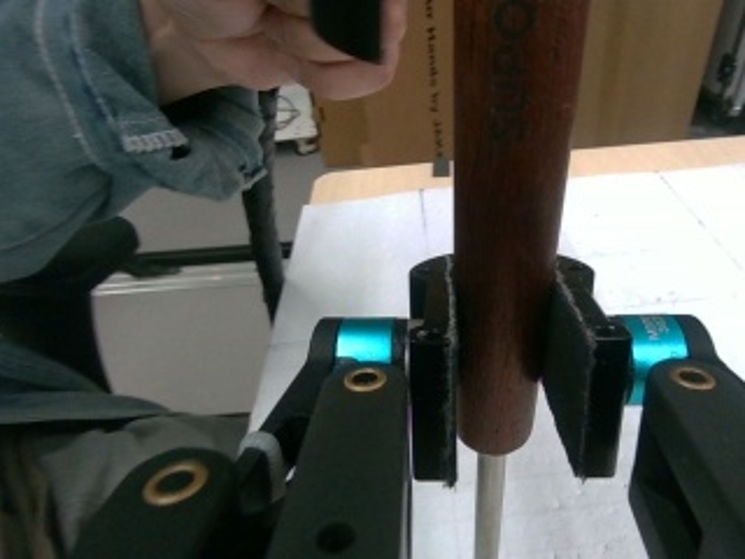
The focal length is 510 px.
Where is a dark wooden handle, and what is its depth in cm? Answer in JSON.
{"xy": [518, 36], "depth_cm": 6.5}
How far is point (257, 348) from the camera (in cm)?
123.0
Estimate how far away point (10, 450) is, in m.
0.365
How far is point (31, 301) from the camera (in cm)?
42.7
